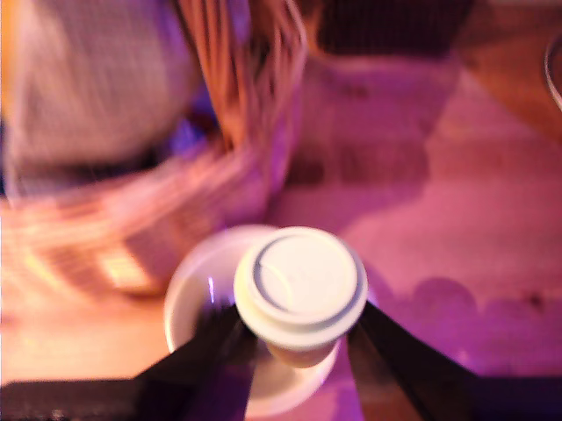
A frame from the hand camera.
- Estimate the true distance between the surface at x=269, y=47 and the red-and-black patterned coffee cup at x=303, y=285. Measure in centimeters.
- ~15 cm
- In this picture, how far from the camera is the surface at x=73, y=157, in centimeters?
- Roughly 15 cm from the viewpoint.
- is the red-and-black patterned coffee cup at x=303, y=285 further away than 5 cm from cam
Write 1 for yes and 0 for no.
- 1
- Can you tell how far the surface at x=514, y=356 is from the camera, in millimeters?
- 270 mm from the camera.
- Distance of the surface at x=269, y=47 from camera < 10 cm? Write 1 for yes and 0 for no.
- 0
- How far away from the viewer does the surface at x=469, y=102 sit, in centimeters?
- That's 38 cm.
